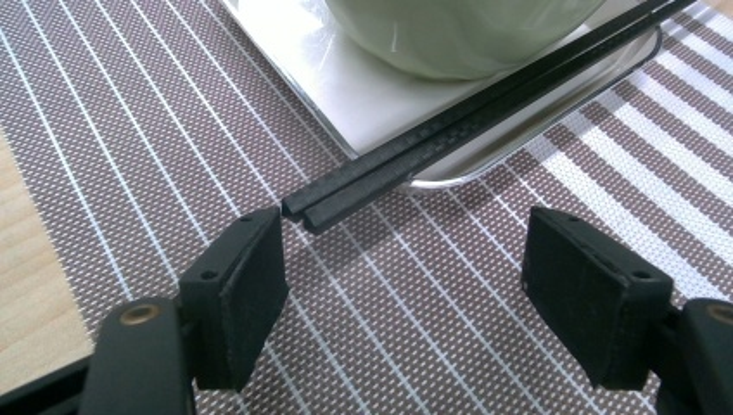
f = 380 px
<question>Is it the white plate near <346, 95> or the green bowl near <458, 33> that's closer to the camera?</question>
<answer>green bowl</answer>
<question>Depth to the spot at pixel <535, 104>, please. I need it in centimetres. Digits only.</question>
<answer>15</answer>
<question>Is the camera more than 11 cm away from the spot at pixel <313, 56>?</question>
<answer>yes</answer>
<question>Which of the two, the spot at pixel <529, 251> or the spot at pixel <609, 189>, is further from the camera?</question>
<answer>spot at pixel <609, 189></answer>
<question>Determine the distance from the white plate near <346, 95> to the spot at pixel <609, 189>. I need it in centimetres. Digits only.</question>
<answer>10</answer>
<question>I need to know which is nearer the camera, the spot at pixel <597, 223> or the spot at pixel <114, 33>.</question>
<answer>spot at pixel <597, 223></answer>
